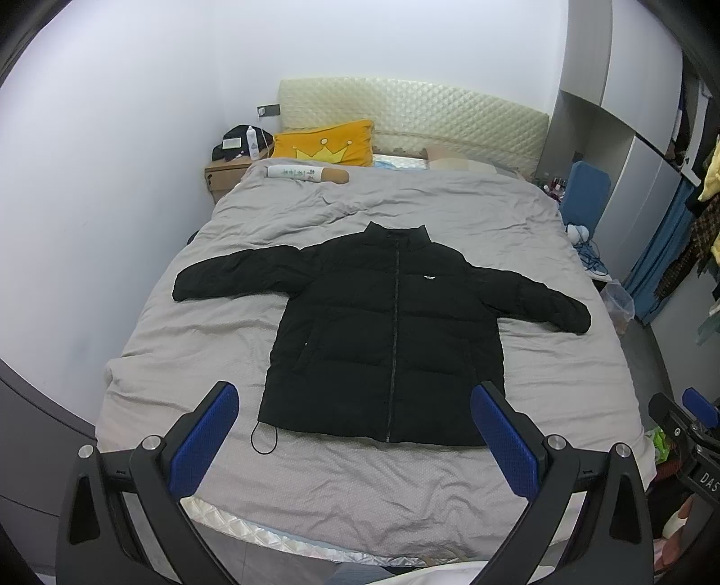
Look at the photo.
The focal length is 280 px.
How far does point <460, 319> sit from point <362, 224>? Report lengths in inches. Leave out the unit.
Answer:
21.8
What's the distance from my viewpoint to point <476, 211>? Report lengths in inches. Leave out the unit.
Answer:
45.9
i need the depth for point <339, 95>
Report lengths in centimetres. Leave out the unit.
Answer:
135.6
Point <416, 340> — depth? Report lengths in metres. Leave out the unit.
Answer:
0.669
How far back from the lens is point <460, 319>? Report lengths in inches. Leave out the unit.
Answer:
28.2
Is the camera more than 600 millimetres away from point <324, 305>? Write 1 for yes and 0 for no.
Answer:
1
